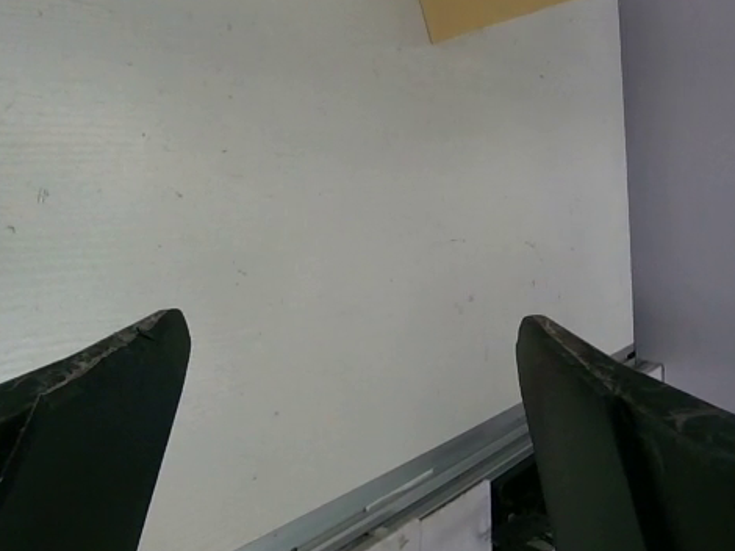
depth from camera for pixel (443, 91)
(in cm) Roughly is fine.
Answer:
47 cm
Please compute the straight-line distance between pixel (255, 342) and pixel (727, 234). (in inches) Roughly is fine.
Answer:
24 in
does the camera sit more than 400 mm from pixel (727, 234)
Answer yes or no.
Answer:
yes
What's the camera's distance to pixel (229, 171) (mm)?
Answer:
340 mm
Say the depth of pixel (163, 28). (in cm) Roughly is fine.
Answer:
31 cm
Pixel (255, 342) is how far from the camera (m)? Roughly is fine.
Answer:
0.36 m
